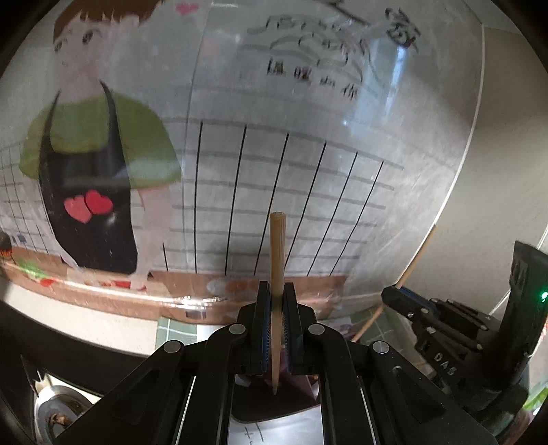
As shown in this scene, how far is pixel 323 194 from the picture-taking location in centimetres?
23.3

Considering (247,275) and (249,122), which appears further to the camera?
(247,275)

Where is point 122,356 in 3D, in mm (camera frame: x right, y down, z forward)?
(-238, 195, 220)

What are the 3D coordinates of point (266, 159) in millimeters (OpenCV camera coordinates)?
(-8, -70, 197)

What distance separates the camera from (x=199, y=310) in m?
0.299

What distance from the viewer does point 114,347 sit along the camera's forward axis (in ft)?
0.740

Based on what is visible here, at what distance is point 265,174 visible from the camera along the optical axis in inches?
8.12

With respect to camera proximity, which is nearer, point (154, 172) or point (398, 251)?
point (154, 172)

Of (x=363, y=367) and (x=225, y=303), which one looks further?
(x=225, y=303)

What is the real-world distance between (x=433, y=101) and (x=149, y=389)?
35.9 centimetres

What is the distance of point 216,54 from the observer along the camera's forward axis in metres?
0.128

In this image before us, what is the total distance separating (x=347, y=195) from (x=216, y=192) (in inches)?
5.90

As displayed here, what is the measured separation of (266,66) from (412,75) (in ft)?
0.565

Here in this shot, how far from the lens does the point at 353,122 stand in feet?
0.613

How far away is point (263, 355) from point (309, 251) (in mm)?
218

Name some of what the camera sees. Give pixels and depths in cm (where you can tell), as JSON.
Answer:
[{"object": "dark maroon holder", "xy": [253, 403], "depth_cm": 16.7}, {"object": "wooden chopstick", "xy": [277, 246]}, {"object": "cartoon sticker", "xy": [85, 154]}, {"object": "gas burner", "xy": [58, 414]}]

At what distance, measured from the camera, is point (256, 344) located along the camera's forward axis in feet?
0.238

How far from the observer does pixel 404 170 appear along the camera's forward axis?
0.759 feet
